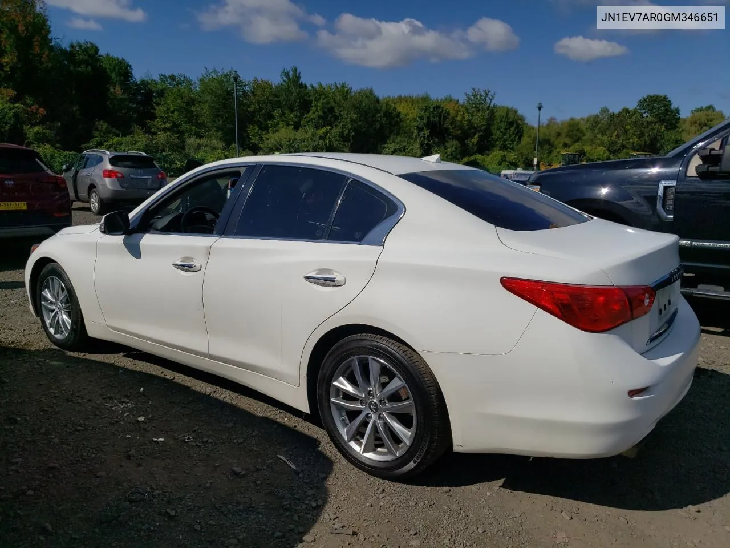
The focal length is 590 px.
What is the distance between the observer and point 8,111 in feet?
114

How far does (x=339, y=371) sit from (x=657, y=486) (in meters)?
1.67

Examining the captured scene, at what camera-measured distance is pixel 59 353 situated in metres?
4.62

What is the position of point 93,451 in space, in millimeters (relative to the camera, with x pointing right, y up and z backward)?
(-1453, -950, -3154)

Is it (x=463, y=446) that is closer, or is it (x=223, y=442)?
(x=463, y=446)

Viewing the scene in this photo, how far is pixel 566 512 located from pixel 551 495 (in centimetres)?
14

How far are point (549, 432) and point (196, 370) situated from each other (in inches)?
110

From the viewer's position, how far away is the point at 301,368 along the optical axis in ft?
10.3

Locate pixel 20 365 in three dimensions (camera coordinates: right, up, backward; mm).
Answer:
(-2532, -672, -4332)

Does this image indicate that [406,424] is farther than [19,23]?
No

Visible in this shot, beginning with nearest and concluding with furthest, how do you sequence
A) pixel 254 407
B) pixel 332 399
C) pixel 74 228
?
pixel 332 399, pixel 254 407, pixel 74 228

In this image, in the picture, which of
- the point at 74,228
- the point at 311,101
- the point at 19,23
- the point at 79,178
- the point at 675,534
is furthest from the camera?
the point at 311,101

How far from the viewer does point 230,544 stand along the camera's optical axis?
7.99ft

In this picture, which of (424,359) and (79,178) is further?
(79,178)

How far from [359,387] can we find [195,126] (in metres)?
64.0

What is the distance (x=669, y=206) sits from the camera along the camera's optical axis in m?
5.25

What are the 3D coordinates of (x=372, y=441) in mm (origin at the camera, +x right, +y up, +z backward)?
(36, -841, -2965)

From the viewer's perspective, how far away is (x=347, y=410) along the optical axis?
305 centimetres

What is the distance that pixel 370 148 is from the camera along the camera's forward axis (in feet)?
212

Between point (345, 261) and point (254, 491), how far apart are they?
119 centimetres

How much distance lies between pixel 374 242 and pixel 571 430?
1232mm

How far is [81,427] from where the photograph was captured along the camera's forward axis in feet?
11.2

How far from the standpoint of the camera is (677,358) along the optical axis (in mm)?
2652
